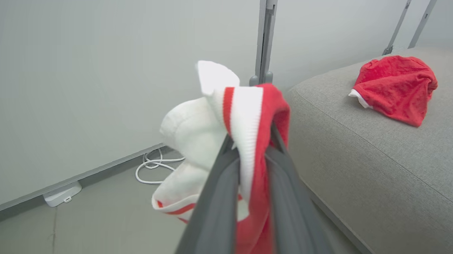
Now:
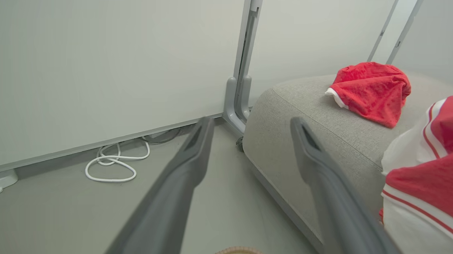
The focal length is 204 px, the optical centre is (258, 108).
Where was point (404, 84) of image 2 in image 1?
[430, 81]
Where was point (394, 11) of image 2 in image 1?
out of view
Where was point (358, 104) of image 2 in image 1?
[383, 105]
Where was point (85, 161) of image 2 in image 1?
[134, 167]
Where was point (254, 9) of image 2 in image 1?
[270, 7]
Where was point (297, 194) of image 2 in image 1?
[326, 190]
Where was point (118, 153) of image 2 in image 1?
[161, 156]
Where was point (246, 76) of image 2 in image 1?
[267, 72]
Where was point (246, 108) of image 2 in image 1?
hidden
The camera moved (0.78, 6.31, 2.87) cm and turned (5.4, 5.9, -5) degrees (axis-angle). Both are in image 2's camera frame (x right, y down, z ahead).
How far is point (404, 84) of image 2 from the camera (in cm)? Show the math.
Match in image 1: (430, 81)
Lens distortion: small
Corrected for the turn = (430, 81) rotated by (-5.4, -5.9, 5) degrees = (397, 115)
Parallax in y = 115 - 84 = 31 px
Pixels from centre = 115 - 108 = 7 px
Depth = (focal length * move down - pixels from centre * move ahead) / parallax = (204 * 6.31 - 7 * 2.87) / 31 = (1287.24 - 20.09) / 31 = 1267.15 / 31 = 40.9 cm
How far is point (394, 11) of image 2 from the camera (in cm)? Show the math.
Match in image 1: out of view, so can't triangulate
Depth ≈ 129.4 cm
